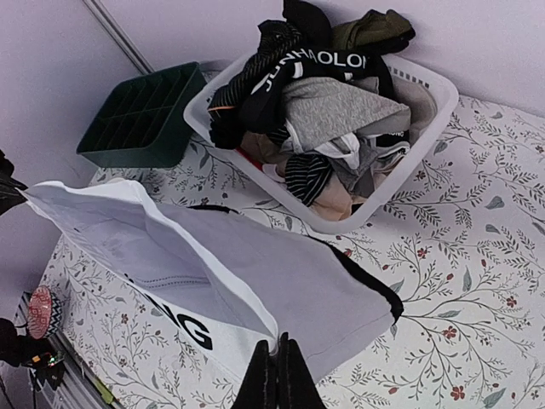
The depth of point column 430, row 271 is thirty-one centimetres.
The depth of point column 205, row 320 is eleven centimetres.
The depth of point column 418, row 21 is thirty-four centimetres.
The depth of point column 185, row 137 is fifty-five centimetres.
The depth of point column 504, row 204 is thirty-one centimetres.
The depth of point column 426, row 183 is thirty-seven centimetres.
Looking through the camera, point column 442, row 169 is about thirty-seven centimetres away.
